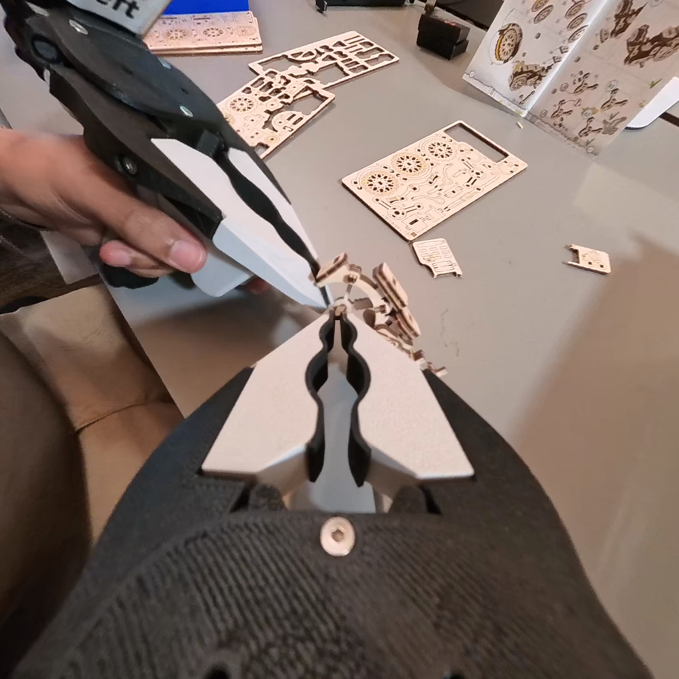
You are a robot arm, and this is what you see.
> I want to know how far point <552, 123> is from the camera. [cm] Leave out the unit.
30.3
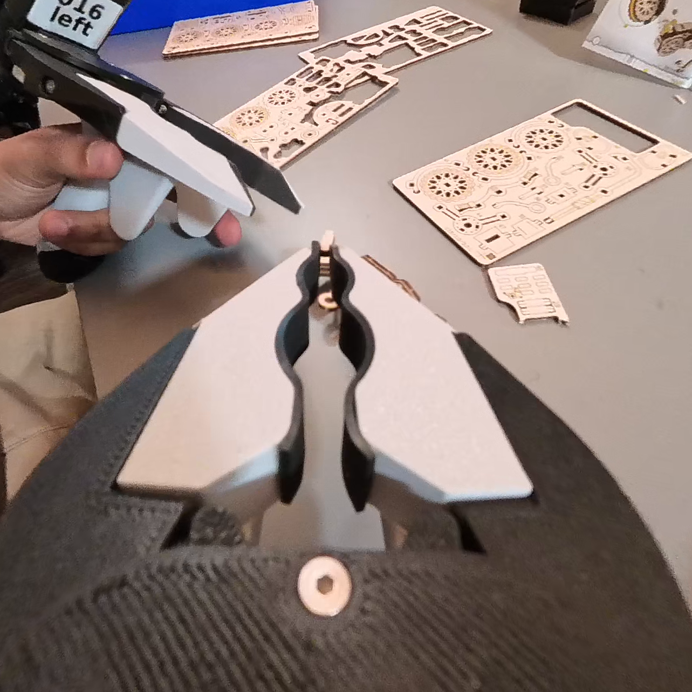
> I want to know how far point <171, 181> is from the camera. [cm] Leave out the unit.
17.8
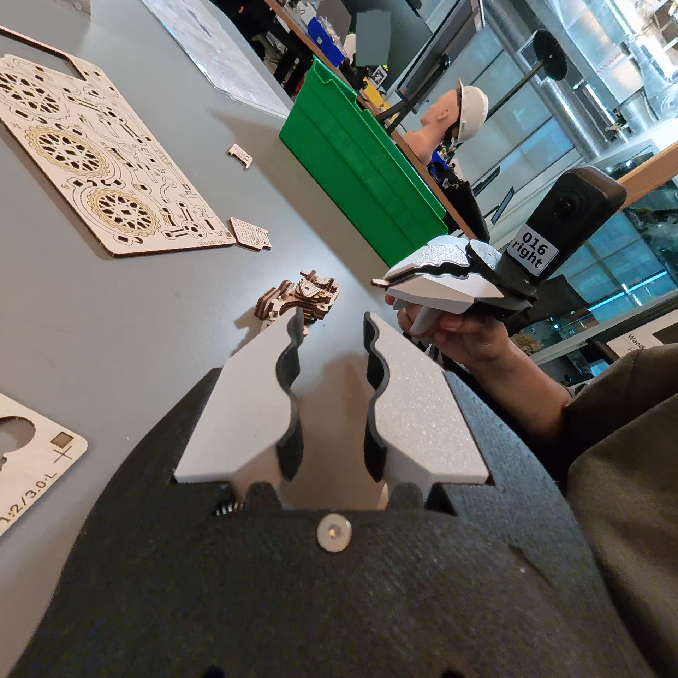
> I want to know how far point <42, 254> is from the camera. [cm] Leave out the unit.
12.4
